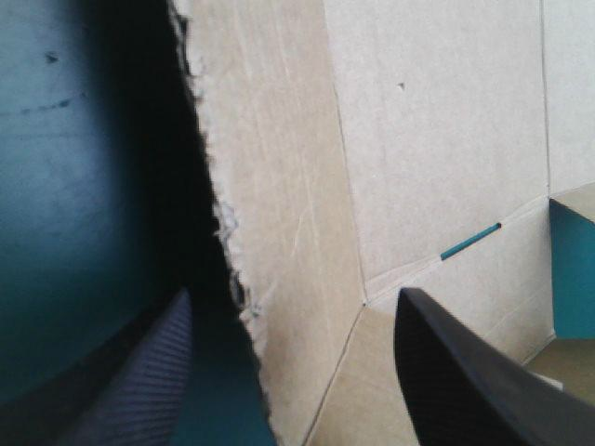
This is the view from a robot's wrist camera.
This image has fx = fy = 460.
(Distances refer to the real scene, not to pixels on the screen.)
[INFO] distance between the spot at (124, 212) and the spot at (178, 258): 2.3 cm
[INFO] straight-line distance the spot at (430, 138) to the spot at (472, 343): 15.4 cm
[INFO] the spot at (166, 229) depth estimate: 14.6 cm
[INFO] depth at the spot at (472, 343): 8.9 cm
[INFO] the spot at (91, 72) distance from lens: 13.0 cm
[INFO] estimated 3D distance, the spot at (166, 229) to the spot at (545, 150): 26.0 cm
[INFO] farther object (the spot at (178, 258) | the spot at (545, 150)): the spot at (545, 150)
